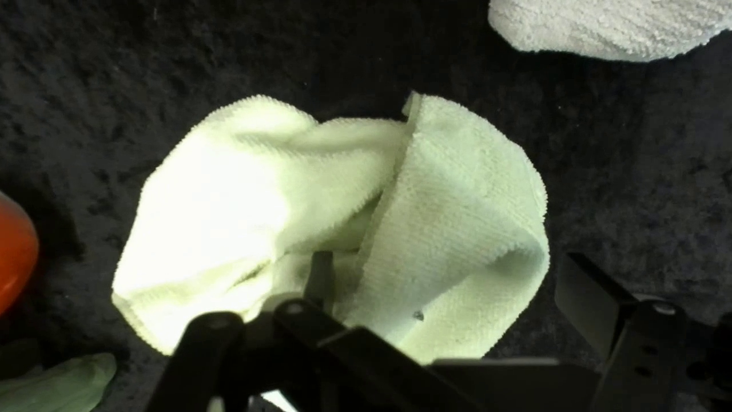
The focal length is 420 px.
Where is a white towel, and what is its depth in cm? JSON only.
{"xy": [413, 195], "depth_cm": 14.5}
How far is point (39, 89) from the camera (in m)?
0.192
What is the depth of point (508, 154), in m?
0.159
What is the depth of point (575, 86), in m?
0.204
